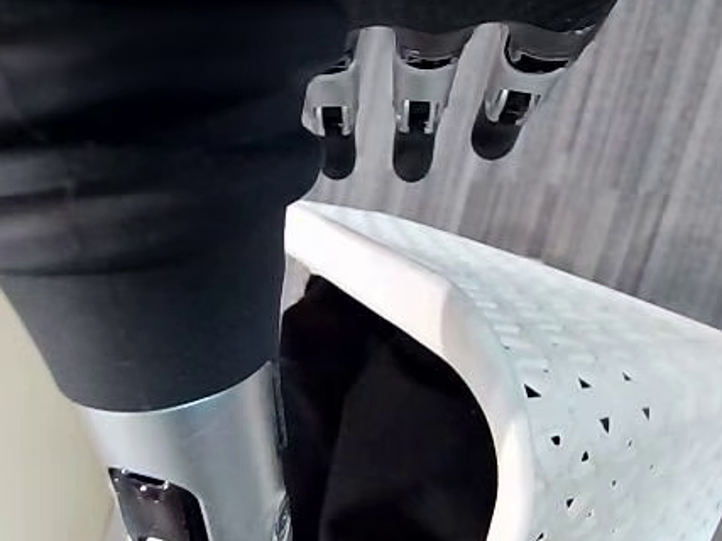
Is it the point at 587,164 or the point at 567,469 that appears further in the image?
the point at 587,164

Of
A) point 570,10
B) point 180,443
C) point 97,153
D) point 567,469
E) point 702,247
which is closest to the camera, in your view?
point 97,153

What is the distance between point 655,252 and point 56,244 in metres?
0.691

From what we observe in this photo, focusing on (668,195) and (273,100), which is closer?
(273,100)

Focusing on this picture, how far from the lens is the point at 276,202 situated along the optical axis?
0.061 meters

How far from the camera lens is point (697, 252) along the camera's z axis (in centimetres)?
60.1

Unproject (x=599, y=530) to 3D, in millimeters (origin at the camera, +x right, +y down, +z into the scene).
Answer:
(64, 70, 138)

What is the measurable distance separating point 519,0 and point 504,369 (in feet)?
0.248

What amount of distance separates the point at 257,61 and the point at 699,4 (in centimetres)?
72.5

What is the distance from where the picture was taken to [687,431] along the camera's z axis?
0.160 m

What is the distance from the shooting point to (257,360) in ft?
0.222

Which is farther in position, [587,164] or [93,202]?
[587,164]

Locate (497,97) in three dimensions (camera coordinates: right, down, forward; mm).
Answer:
(42, -54, 165)

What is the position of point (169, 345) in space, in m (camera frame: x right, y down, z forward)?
(-0.023, 0.009, 0.059)

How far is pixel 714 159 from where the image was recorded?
59.1 centimetres

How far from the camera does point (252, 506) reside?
7.9cm

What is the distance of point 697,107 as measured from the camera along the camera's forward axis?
60.2cm

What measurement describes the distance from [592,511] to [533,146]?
0.664 m

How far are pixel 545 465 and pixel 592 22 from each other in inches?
3.75

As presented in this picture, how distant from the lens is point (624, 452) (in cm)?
14.1

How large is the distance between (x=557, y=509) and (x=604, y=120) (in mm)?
649

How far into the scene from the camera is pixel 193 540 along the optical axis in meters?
0.079

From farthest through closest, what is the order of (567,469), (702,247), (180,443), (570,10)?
(702,247), (567,469), (570,10), (180,443)
